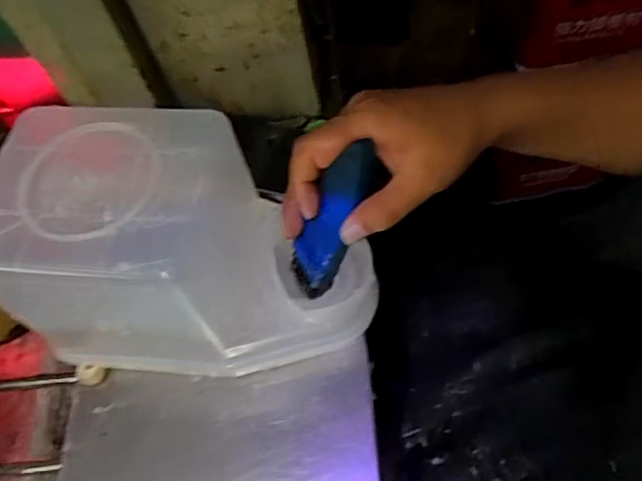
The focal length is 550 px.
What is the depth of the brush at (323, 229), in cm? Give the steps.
Opposite edges: (372, 142), (297, 283)
Actual size parallel to the image plane ≈ 10.6 cm
Size in pixels = √((372 - 297)² + (283 - 142)²) = 160 px
Distance = focal length · actual size / size in pixels = 550 · 10.6 / 160 = 36.4 cm
